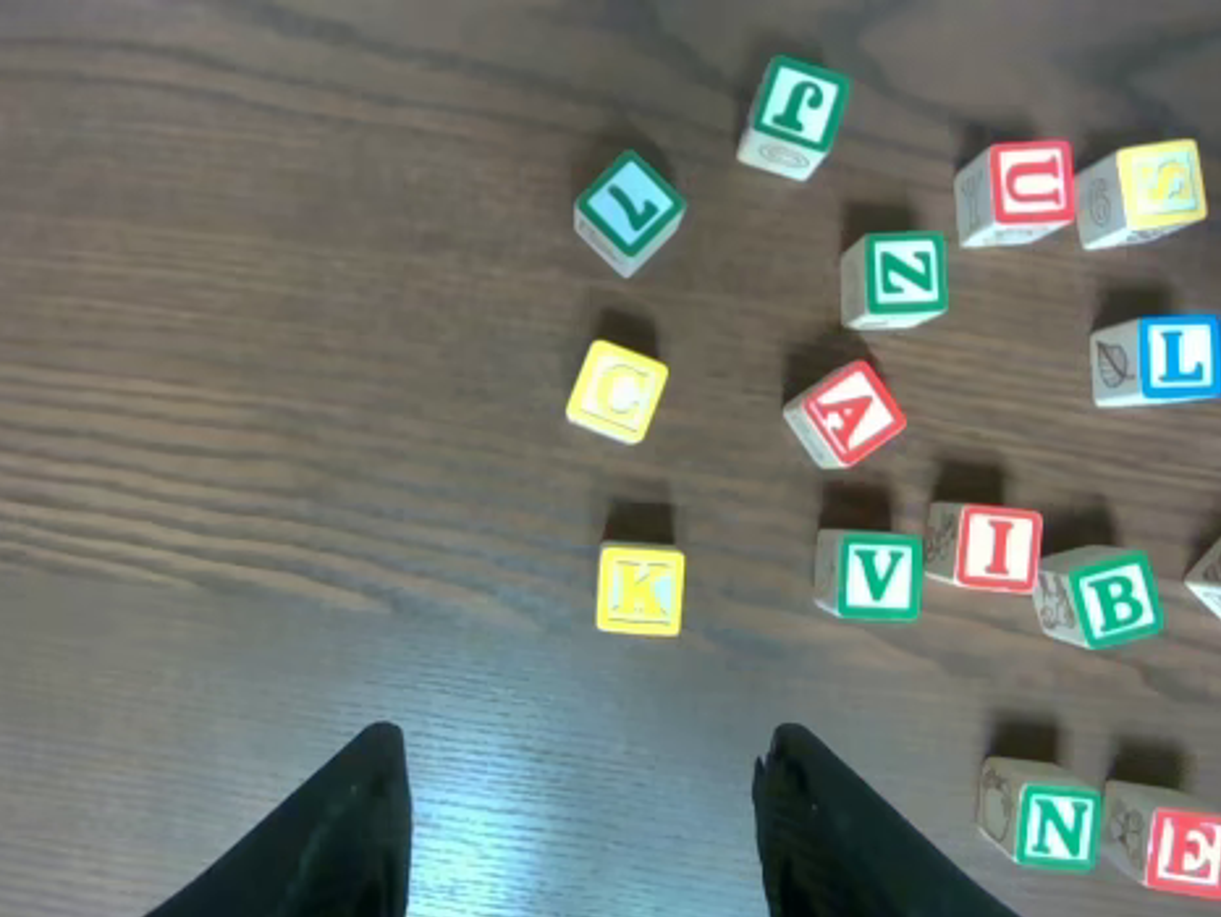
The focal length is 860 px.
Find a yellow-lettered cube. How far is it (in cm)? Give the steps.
Location: (619, 381)
Edge pixels: (600, 434), (633, 351)
Apparent size = √((633 - 600)² + (434 - 351)²) = 89 px
Physical size ≈ 3.2 cm
Depth = focal length · physical size / apparent size = 860 · 3.2 / 89 = 30.9 cm
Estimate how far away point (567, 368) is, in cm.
33.8
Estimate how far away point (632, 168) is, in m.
0.31
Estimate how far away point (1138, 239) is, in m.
0.33
